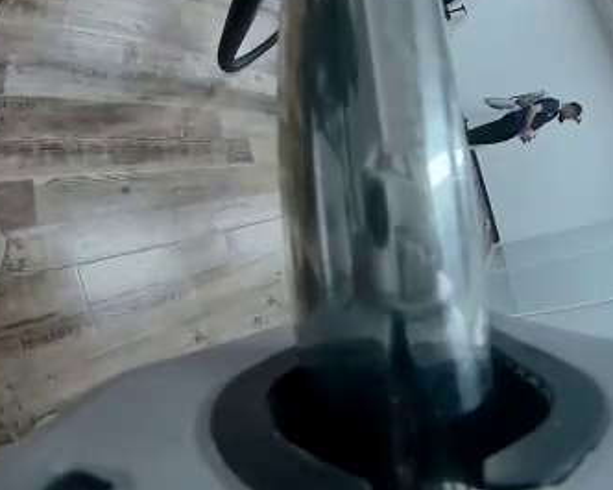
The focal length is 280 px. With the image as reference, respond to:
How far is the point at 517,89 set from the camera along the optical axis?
2.817m

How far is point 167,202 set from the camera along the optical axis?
78.5cm

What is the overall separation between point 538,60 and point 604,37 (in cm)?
111.4

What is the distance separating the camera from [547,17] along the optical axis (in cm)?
211.7

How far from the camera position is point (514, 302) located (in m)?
2.065

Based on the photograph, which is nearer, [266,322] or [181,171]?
[181,171]

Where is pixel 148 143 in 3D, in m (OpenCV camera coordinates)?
(-0.455, -0.257, 0.751)

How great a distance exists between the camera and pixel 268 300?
3.226 feet

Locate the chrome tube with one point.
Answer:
(368,135)

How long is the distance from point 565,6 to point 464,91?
2.153 m

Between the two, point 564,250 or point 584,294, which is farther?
point 564,250

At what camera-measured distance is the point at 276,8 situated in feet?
3.640

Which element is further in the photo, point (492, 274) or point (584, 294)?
point (492, 274)

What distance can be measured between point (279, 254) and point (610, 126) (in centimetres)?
451.6

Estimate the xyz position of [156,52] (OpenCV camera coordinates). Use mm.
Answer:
(-514, -554, 750)

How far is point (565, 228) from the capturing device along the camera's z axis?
9.666 feet

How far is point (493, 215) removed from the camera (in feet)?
12.029

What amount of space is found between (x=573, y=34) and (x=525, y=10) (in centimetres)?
84.5
